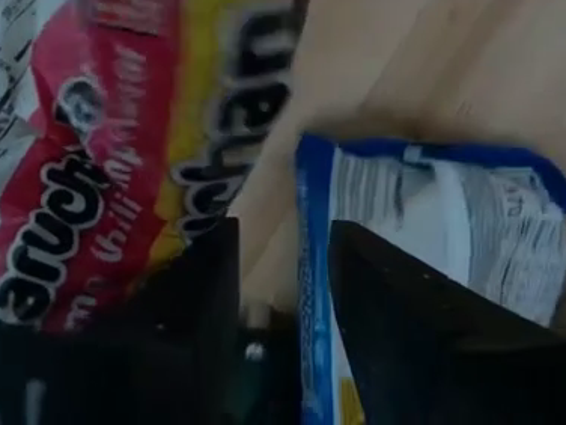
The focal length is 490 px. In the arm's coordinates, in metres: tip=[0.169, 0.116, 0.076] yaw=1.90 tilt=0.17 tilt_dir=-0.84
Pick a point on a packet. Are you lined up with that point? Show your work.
Packet: at (468, 204)
Where the gripper would land: (308, 116)
Gap right in the image ≈ 0.056 m
Gap up in the image ≈ -0.019 m
Image right, in the arm's axes = (cos(yaw), sin(yaw)) = (cos(1.90), sin(1.90)) = (-0.323, 0.946)
Image up, in the arm's axes = (-sin(yaw), cos(yaw)) = (-0.946, -0.323)
Move = gap right × image right + gap up × image up = 0.056 × (-0.323, 0.946) + (-0.019) × (-0.946, -0.323) = (0.000, 0.059) m
New position = tip + move = (0.169, 0.116) + (0.000, 0.059) = (0.169, 0.175) m
Distance to move = √(0.000² + 0.059²) = 0.059 m
Lined up (within 0.02 m)? 0.059 ≥ 0.02, so no
